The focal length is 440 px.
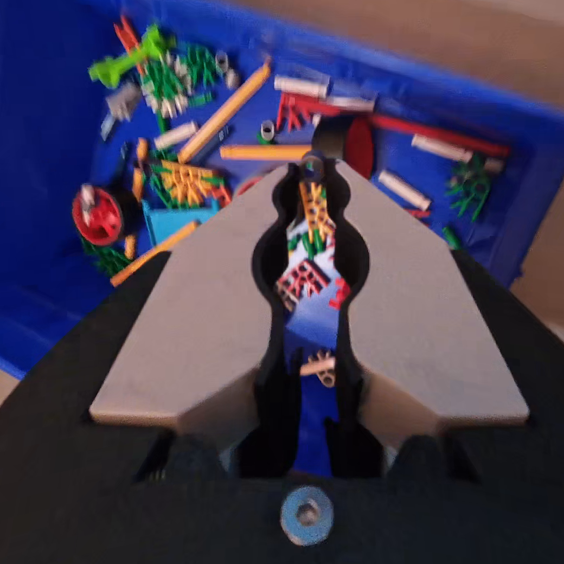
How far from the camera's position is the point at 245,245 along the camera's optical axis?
0.097 m

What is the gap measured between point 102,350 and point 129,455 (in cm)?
2.0

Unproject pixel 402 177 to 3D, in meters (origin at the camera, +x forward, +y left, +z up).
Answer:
(0.246, -0.072, 0.065)

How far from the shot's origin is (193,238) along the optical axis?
3.92 inches

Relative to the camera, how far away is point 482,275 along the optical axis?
0.283 feet

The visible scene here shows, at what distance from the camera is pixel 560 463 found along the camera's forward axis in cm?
6.0

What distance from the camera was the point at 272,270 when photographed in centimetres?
10.5

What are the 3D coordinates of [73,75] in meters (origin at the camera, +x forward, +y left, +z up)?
(0.268, 0.131, 0.135)

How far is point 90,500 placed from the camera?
0.061 m

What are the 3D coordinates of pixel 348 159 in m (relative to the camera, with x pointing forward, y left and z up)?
(0.221, -0.036, 0.067)

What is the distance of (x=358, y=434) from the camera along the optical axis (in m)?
0.277

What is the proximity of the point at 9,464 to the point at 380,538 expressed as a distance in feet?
0.159

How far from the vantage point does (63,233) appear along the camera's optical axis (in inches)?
12.89

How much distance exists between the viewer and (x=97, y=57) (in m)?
0.275
